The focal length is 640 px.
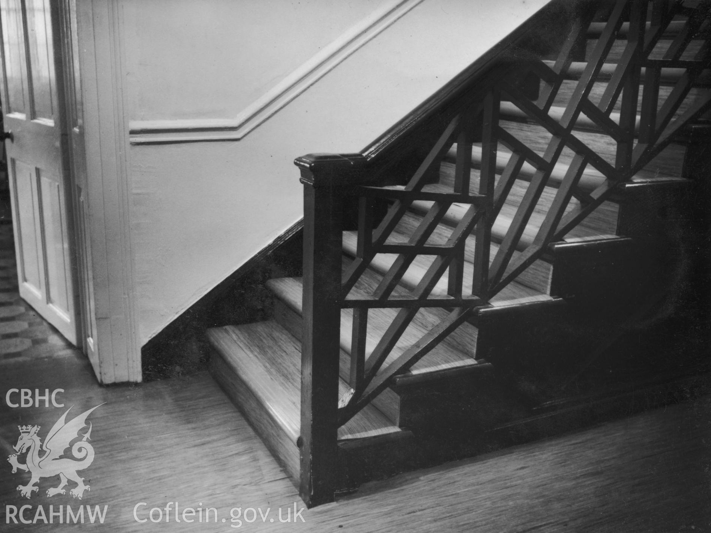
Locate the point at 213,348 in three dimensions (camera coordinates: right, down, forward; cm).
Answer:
(-65, 37, 292)

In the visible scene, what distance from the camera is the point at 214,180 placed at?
279 cm

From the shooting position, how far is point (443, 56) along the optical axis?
125 inches

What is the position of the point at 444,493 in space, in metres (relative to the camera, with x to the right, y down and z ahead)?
(0.29, 0.74, 2.09)

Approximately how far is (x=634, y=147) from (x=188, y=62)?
70.9 inches

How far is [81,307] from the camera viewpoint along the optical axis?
2.99 meters

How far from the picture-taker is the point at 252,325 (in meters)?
2.99

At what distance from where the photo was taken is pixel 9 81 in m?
3.40

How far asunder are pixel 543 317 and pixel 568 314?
11cm

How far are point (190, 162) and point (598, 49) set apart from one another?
64.8 inches

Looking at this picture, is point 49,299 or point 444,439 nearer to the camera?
point 444,439

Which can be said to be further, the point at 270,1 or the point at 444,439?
the point at 270,1

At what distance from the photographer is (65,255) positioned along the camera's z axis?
119 inches

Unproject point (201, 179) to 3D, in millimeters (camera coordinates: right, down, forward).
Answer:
(-662, -375, 2765)

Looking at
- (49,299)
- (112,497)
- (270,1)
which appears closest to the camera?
(112,497)

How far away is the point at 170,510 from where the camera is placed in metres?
1.99

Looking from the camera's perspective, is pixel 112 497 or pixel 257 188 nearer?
pixel 112 497

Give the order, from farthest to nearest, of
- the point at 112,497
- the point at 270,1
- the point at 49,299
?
1. the point at 49,299
2. the point at 270,1
3. the point at 112,497

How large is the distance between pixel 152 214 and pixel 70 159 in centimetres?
49

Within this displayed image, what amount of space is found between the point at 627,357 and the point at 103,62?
236 cm

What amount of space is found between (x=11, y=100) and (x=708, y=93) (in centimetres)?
329

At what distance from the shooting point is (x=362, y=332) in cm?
200

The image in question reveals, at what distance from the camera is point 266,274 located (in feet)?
9.88
